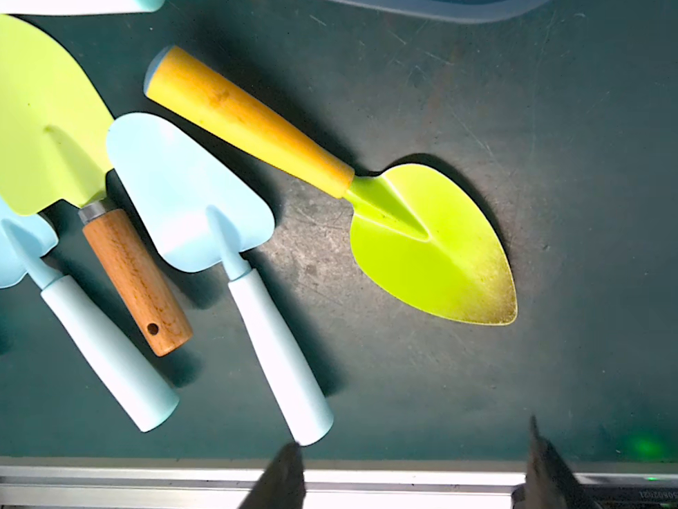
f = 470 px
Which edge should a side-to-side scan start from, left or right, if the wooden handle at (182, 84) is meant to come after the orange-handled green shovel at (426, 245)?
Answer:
Right
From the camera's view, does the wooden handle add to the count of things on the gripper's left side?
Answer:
Yes
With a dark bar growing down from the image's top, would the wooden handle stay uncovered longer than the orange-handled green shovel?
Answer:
No
